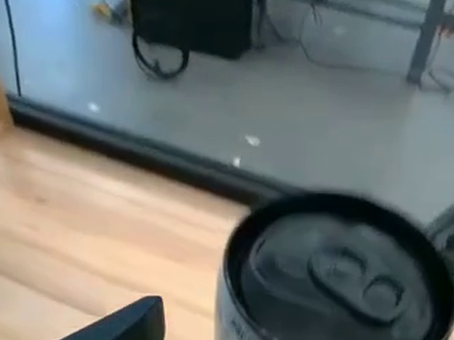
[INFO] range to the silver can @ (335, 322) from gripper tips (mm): 17
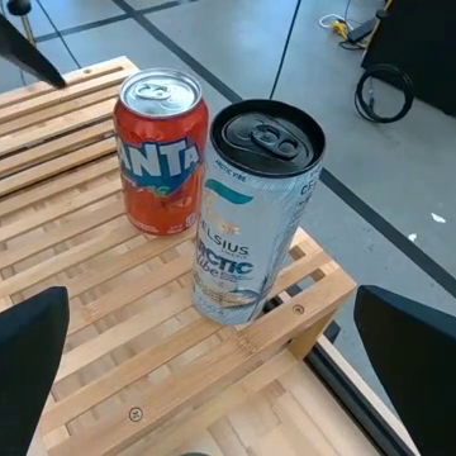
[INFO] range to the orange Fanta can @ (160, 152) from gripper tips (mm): 175
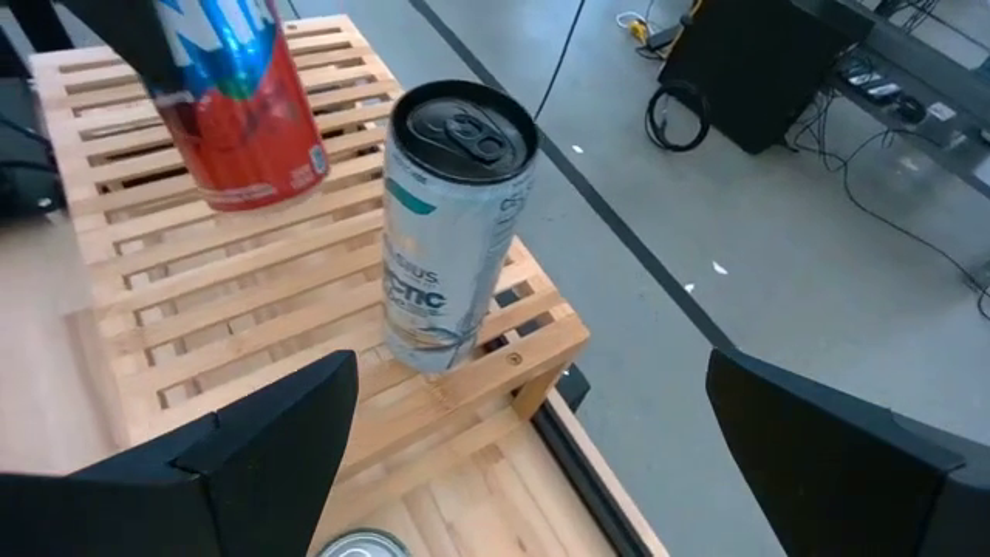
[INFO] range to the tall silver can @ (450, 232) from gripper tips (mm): 89
